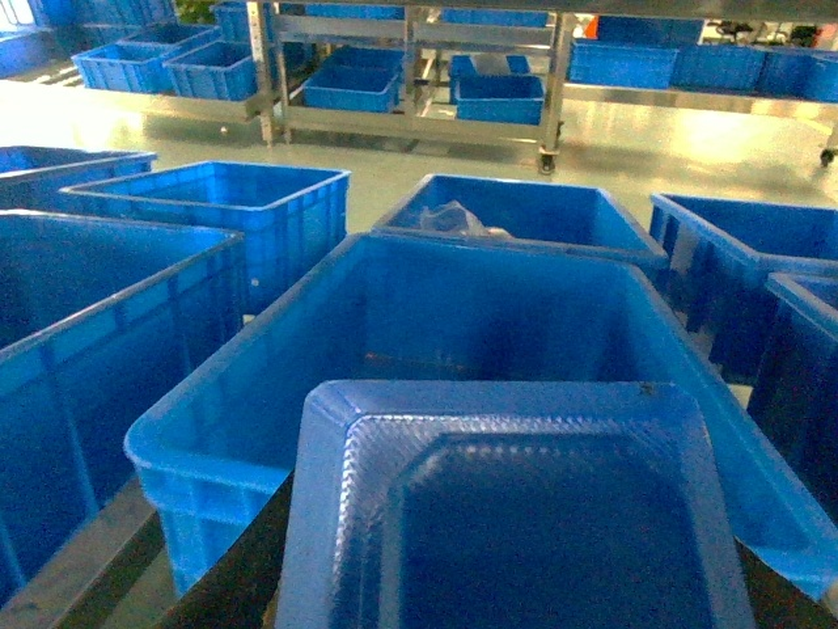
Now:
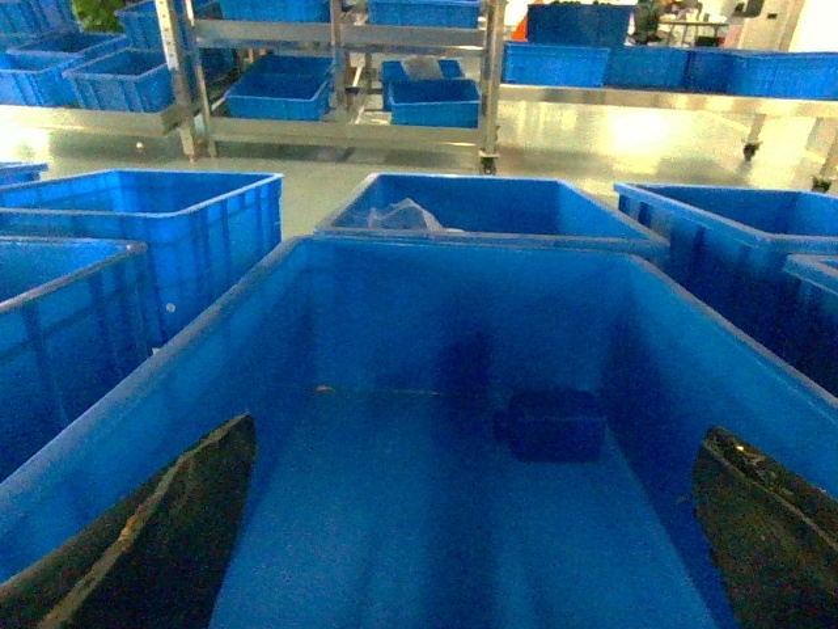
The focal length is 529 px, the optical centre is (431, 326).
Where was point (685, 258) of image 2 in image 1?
[698, 269]
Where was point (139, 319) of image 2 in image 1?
[236, 291]
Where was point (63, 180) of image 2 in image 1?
[172, 170]
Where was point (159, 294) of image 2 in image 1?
[247, 271]
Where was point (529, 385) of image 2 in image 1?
[539, 367]
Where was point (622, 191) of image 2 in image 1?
[656, 203]
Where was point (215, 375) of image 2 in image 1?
[295, 334]
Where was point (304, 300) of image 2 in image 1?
[361, 285]
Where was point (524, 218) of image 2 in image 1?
[563, 221]
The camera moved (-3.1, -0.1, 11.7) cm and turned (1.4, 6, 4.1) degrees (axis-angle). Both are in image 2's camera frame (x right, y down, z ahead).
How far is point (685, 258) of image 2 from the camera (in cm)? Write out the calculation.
Match in image 1: (698, 269)
Lens distortion: small
Without the rotation = (698, 269) rotated by (-1.4, -6, -4.1) degrees = (627, 268)
Shift in x = 627 - 685 = -58 px
Pixels from centre = 627 - 431 = 196 px
Depth = (focal length × move right - pixels from centre × move ahead) / shift = (529 × (-3.1) - 196 × 11.7) / (-58) = (-1639.9 - 2293.2) / (-58) = -3933.1 / (-58) = 67.8 cm
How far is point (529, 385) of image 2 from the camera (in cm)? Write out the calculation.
Match in image 1: (539, 367)
Lens distortion: small
Without the rotation = (539, 367) rotated by (-1.4, -6, -4.1) degrees = (486, 374)
Shift in x = 486 - 529 = -43 px
Pixels from centre = 486 - 431 = 55 px
Depth = (focal length × move right - pixels from centre × move ahead) / shift = (529 × (-3.1) - 55 × 11.7) / (-43) = (-1639.9 - 643.5) / (-43) = -2283.4 / (-43) = 53.1 cm
